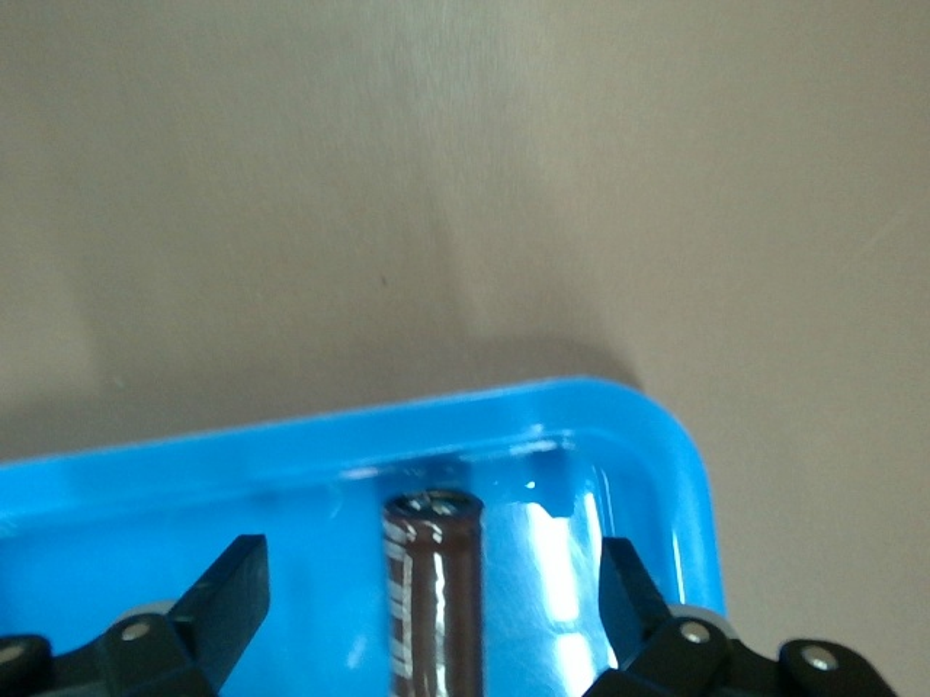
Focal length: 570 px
[request] What's the spacing between the jaw tips and the electrolytic capacitor? Answer in mm.
[reply] About 12 mm
